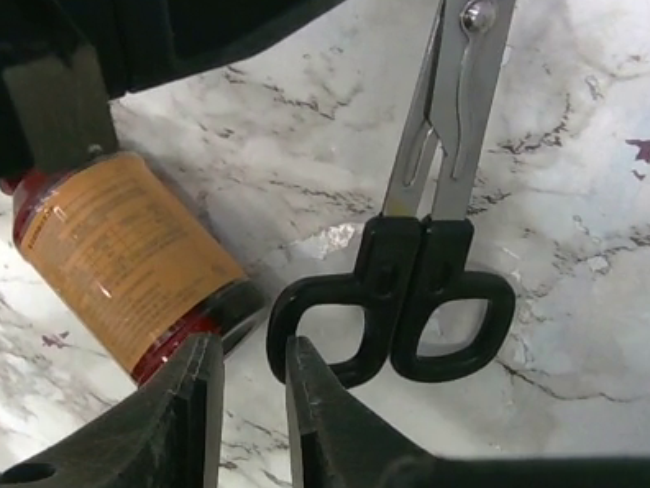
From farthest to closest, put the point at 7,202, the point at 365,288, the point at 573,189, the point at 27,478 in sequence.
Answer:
the point at 7,202
the point at 573,189
the point at 365,288
the point at 27,478

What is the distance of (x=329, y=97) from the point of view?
7.03 inches

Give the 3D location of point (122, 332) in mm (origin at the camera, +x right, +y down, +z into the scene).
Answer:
(-53, 23, 164)

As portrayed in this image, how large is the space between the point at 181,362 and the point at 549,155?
0.101 m

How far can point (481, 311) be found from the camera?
0.173 m

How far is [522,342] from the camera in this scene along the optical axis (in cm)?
17.1

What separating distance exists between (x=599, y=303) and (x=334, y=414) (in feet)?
0.314

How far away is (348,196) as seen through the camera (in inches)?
7.15

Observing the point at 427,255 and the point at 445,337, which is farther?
the point at 445,337

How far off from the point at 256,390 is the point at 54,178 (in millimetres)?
90

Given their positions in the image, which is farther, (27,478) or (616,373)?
(616,373)

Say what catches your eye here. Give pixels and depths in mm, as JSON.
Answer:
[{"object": "orange-labelled bottle", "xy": [125, 255], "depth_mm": 164}]

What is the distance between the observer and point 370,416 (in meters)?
0.094

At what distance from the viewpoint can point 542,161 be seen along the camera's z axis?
6.37 inches

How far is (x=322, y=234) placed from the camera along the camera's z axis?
186 millimetres

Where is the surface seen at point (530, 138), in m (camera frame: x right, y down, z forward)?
(0.050, -0.026, 0.162)

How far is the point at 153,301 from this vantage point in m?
0.161

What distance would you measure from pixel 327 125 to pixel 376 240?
0.053m
